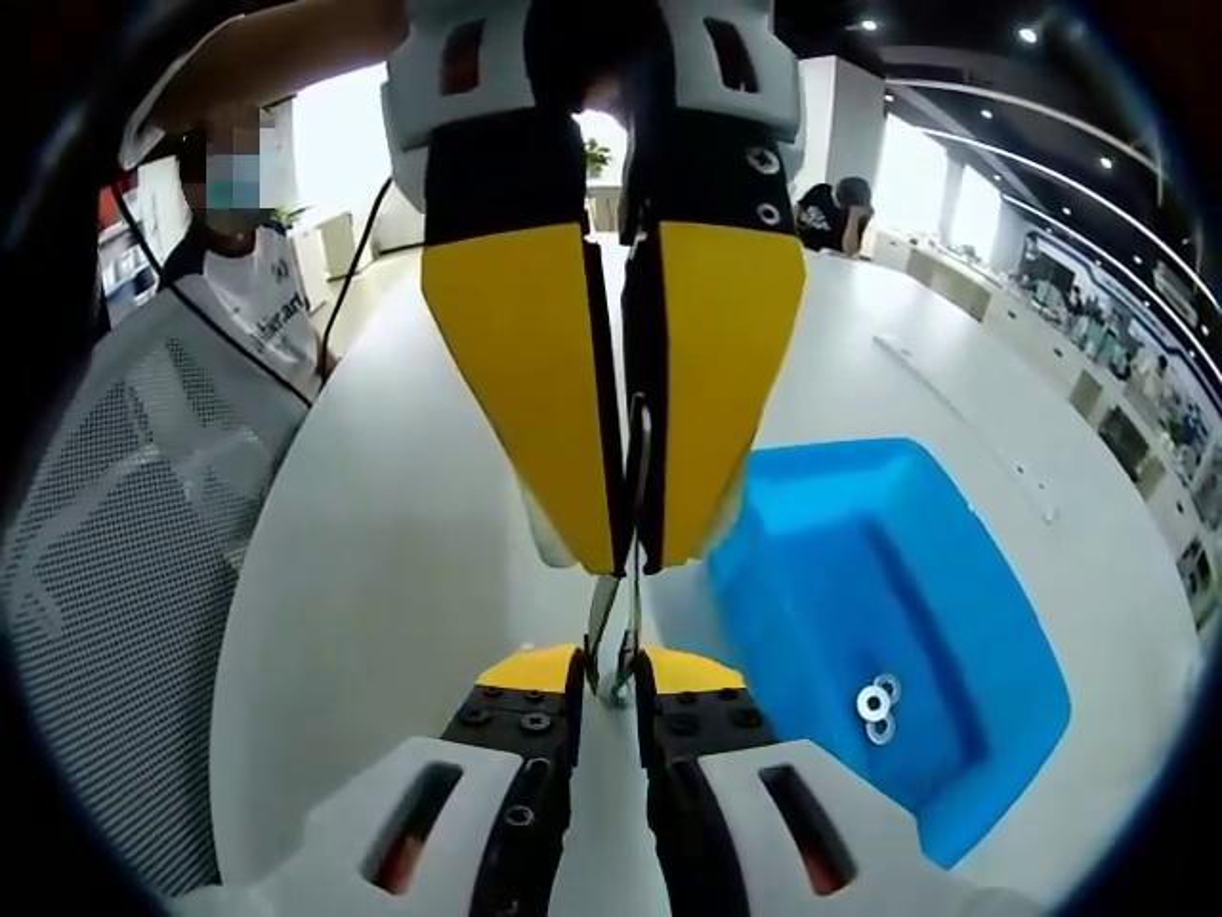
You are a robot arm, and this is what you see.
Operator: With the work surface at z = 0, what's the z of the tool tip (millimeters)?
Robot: 17
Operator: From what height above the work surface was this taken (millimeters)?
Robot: 148
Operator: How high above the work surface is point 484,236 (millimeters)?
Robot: 139
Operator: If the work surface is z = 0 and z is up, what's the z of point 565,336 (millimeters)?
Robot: 128
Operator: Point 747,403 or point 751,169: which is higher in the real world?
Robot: point 751,169
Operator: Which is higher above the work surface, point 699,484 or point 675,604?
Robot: point 699,484
